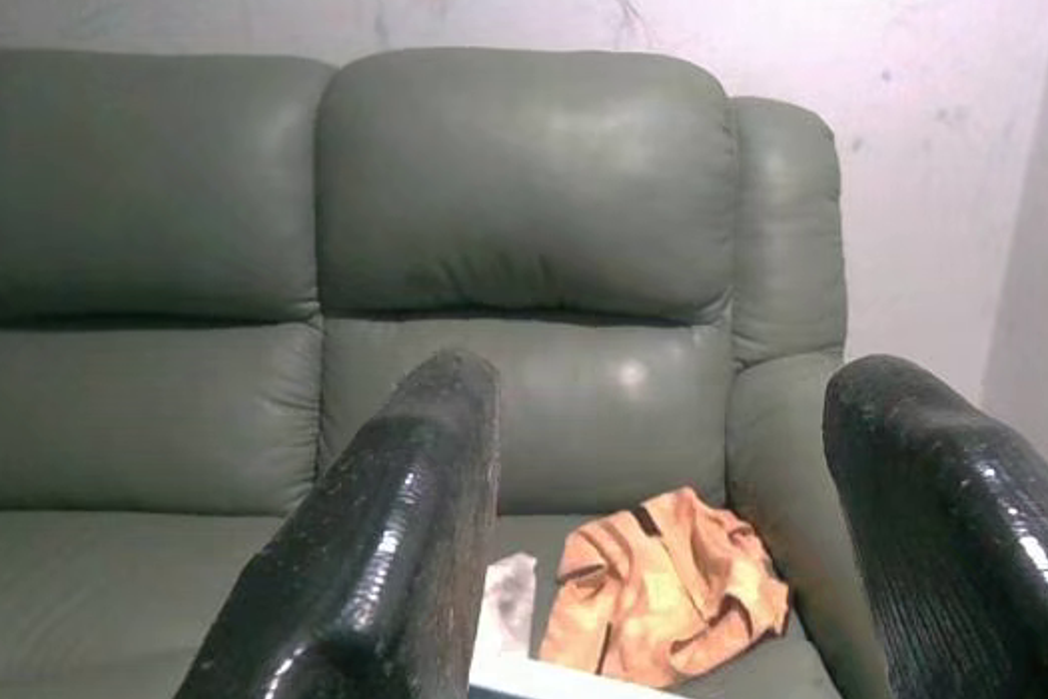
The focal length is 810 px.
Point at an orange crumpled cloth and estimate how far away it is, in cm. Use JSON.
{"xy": [667, 594], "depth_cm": 81.4}
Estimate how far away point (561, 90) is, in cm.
100.1
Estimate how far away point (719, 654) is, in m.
0.741
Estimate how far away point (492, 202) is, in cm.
96.3
